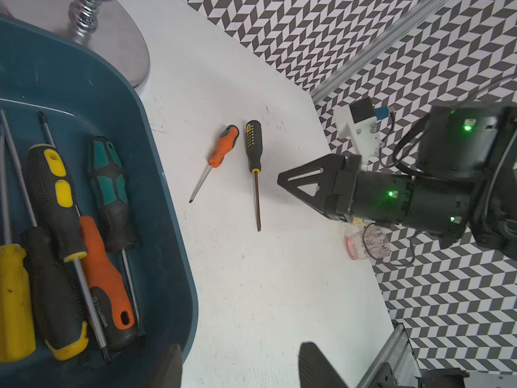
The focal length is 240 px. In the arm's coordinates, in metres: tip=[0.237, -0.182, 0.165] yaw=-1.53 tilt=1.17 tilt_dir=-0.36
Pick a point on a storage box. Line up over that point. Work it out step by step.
Storage box: at (89, 78)
Spot straight below the gripper: (115, 355)
Offset right in the image ≈ -0.079 m
Offset up in the image ≈ 0.192 m
Image right, in the arm's axes = (cos(yaw), sin(yaw)) = (cos(-1.53), sin(-1.53)) = (0.041, -0.999)
Image up, in the arm's axes = (-sin(yaw), cos(yaw)) = (0.999, 0.041)
Move = offset right · image right + offset up · image up = -0.079 · (0.041, -0.999) + 0.192 · (0.999, 0.041) = (0.189, 0.087) m
New position = tip + move = (0.237, -0.182) + (0.189, 0.087) = (0.426, -0.095) m
Distance to move = √(0.189² + 0.087²) = 0.208 m
Lined up already (within 0.02 m)? 0.208 ≥ 0.02, so no
